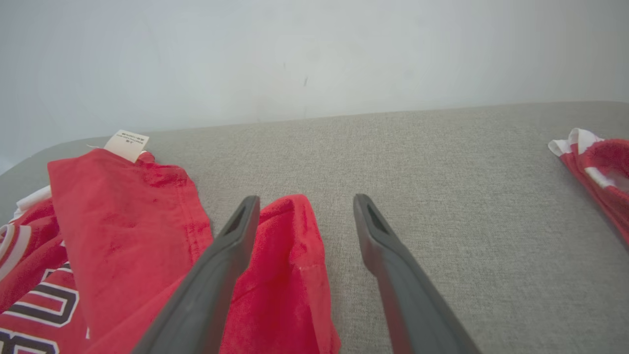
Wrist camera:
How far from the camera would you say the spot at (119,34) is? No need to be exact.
about 0.44 m
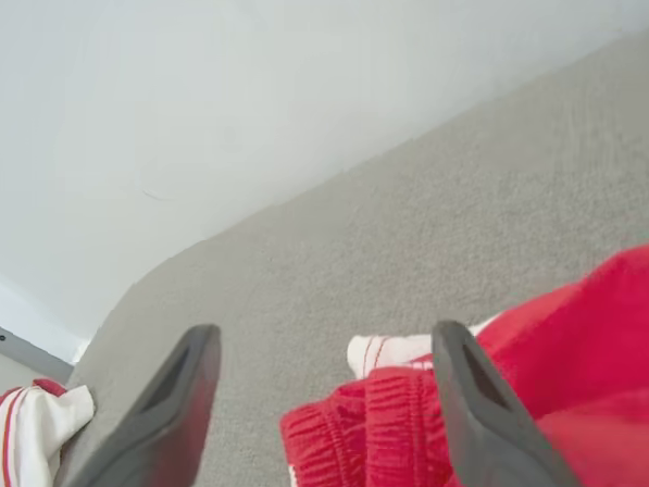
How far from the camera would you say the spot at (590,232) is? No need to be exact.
about 0.23 m
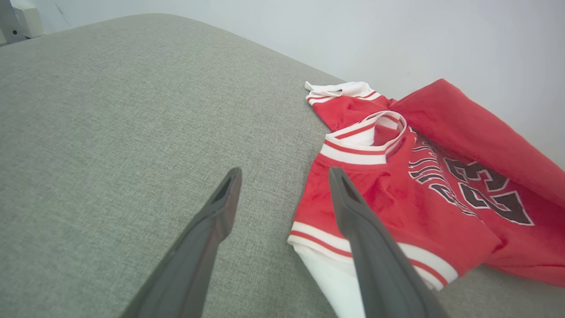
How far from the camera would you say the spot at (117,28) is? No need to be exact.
about 0.28 m
